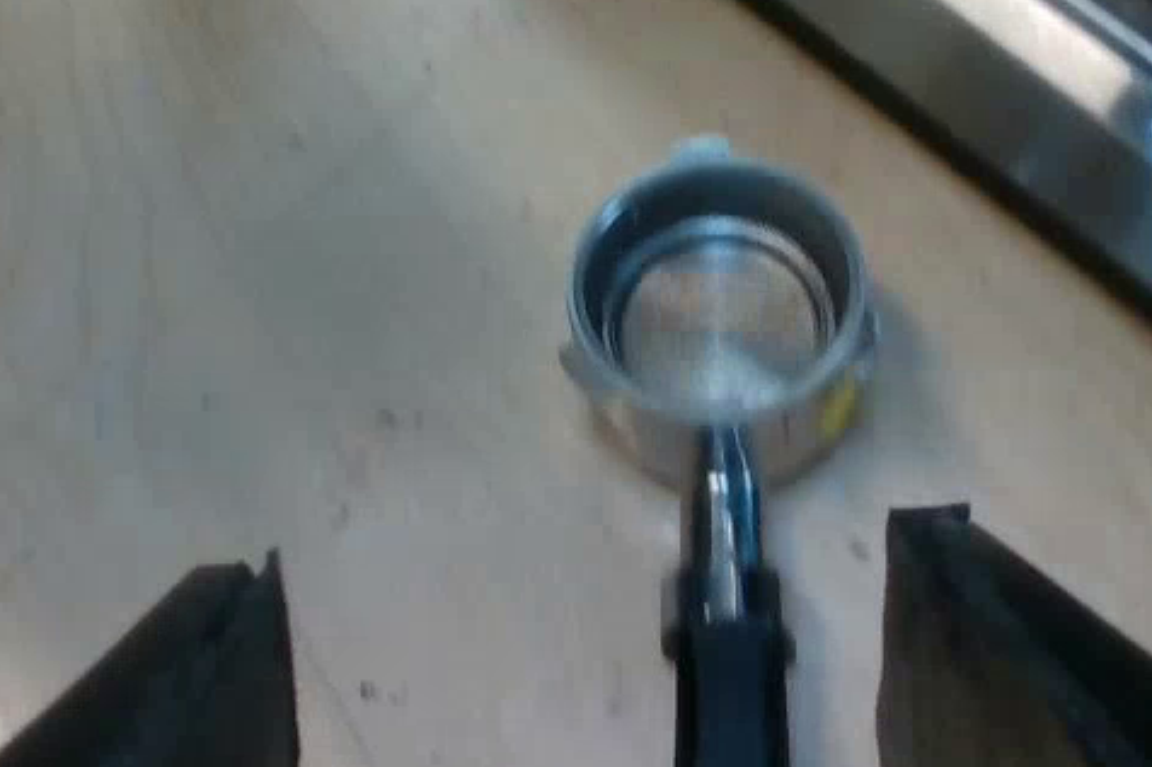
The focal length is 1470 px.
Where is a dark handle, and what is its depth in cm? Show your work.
Location: (732, 702)
Edge pixels: (676, 745), (787, 745)
Size in the image = 787 - 676 = 111 px
Actual size: about 2.0 cm
Depth = focal length * actual size / size in the image = 1470 * 2.0 / 111 = 26.5 cm
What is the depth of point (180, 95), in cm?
36.8
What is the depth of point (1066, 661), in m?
0.094
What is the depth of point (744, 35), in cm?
36.6
